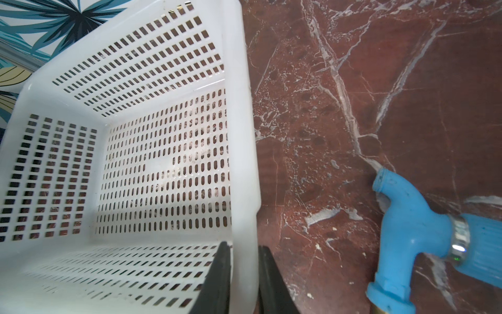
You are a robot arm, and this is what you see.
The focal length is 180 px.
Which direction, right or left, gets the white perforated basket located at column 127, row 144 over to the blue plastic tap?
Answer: right
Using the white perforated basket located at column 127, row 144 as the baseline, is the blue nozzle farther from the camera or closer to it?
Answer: closer
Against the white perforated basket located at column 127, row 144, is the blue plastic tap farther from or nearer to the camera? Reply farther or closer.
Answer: closer
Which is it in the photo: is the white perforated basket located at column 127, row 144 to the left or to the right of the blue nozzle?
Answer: left
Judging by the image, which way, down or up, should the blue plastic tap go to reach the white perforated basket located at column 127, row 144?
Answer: up
